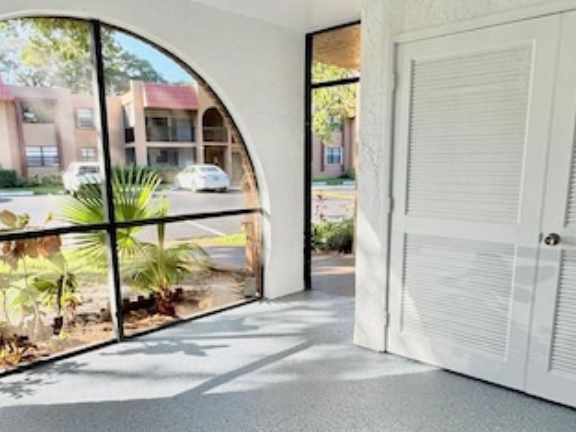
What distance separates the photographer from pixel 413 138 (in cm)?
306

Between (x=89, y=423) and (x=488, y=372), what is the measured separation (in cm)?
231

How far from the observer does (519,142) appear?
8.71 ft

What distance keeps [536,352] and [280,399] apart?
148cm

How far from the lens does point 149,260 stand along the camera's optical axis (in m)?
3.94

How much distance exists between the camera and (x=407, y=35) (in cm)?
300

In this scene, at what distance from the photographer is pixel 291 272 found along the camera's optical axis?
16.2 feet

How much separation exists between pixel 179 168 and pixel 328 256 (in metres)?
3.32

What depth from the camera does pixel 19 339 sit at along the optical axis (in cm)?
328

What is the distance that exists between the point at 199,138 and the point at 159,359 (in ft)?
6.19

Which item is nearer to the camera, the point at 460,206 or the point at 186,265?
the point at 460,206

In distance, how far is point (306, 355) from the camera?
3.38 metres

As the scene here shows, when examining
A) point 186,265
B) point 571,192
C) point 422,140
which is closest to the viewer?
point 571,192

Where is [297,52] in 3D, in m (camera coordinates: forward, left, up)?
(4.69, -0.09, 1.51)

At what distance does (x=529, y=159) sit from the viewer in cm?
262

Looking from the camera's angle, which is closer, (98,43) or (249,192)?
(98,43)

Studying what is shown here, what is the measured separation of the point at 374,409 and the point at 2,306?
251 cm

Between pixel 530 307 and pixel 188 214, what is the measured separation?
8.84 ft

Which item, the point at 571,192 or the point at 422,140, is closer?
the point at 571,192

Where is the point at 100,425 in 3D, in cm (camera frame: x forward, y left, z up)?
(246, 99, -112)

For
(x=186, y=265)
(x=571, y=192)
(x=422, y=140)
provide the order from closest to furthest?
1. (x=571, y=192)
2. (x=422, y=140)
3. (x=186, y=265)

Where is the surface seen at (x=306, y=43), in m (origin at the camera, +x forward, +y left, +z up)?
(4.75, -0.17, 1.61)

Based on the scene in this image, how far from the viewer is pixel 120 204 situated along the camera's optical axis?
11.9ft
